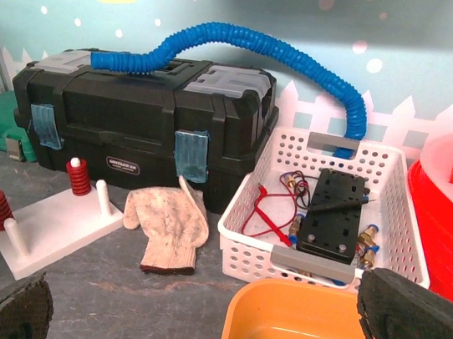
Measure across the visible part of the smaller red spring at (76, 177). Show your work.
Actual span: about 2.9 cm
Edge pixels: (69, 179), (89, 176)
Apparent span = sqrt((89 - 69)^2 + (179 - 176)^2) = 20 px
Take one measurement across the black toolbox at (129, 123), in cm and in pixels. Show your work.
Actual span: about 39.0 cm
Edge pixels: (17, 105), (264, 145)
Apparent span = sqrt((264 - 17)^2 + (145 - 105)^2) = 250 px
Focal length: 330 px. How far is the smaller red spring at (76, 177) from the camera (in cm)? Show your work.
Distance from the camera = focal length * actual span / apparent span = 330 * 2.9 / 20 = 47.9 cm
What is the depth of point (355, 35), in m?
0.474
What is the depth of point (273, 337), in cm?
32.9
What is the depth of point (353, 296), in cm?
30.1
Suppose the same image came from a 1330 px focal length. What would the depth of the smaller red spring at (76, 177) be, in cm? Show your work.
Distance from the camera = focal length * actual span / apparent span = 1330 * 2.9 / 20 = 192.8 cm
